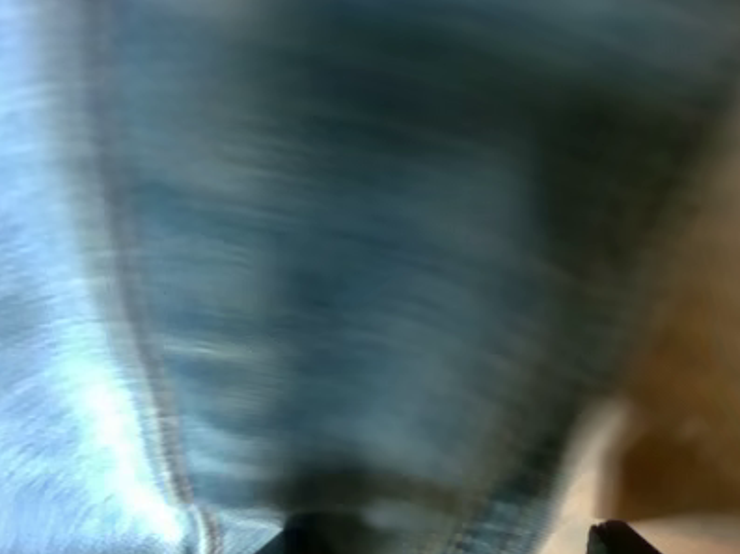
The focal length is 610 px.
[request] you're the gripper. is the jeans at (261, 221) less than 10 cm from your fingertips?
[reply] yes
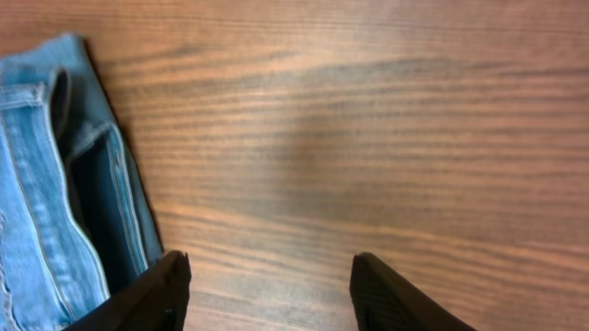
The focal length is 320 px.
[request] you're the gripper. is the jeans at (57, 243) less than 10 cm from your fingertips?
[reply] no
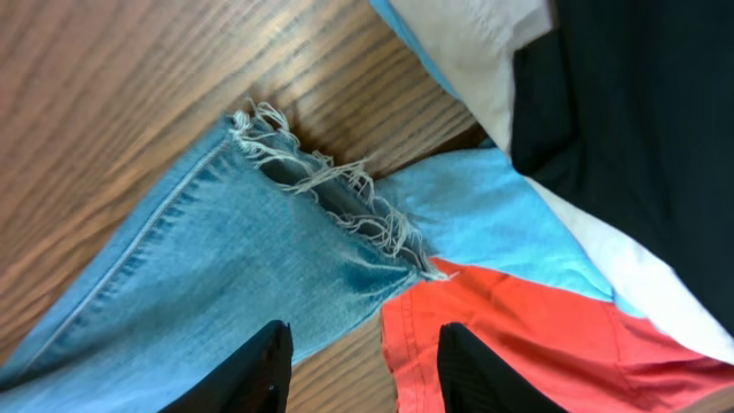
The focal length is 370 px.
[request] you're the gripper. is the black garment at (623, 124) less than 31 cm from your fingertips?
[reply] yes
